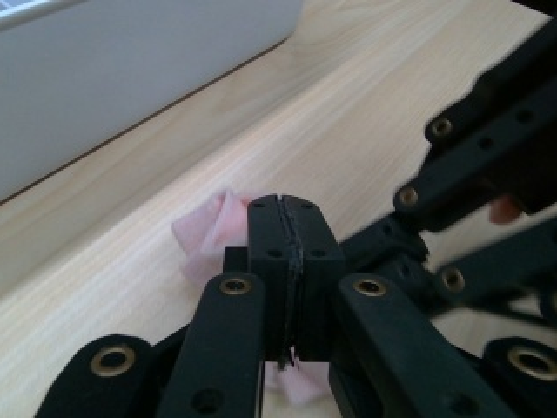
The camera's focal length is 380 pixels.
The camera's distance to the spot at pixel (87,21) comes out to 13 centimetres.
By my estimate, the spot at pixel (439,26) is 31 centimetres from the camera.
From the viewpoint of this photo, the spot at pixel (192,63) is 20 centimetres away.
